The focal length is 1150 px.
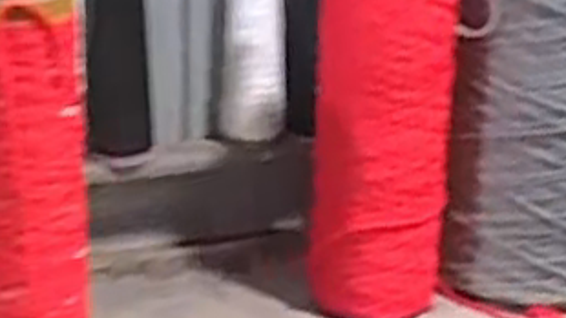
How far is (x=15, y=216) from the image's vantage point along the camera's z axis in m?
0.725

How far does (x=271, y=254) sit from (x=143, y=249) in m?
0.115

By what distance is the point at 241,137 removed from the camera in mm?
1002

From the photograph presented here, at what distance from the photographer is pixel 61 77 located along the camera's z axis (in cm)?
70.3

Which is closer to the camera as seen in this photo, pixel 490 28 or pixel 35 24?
pixel 35 24

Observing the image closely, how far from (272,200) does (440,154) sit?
206 mm

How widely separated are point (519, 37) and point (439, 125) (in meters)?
0.090

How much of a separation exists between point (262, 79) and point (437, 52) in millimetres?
200

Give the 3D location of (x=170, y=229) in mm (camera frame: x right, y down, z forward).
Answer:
(-100, 63, 1025)

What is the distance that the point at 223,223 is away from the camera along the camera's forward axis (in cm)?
104.4

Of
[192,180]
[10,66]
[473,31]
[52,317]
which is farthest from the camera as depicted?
[192,180]

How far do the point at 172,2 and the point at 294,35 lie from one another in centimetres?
11.2

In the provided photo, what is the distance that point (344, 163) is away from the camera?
0.866 metres

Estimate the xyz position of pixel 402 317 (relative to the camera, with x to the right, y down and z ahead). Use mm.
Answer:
(96, 127, 923)

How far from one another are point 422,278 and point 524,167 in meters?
0.123

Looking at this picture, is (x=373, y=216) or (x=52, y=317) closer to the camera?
(x=52, y=317)

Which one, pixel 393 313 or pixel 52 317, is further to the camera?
pixel 393 313

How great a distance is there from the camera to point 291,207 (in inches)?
41.65

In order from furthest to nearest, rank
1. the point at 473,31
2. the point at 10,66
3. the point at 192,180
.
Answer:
the point at 192,180, the point at 473,31, the point at 10,66

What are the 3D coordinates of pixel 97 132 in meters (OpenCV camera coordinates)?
(-0.149, -0.021, 0.926)

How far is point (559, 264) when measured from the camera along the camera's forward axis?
931mm

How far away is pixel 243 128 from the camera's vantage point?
39.64 inches

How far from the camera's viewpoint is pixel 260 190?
1.035 metres
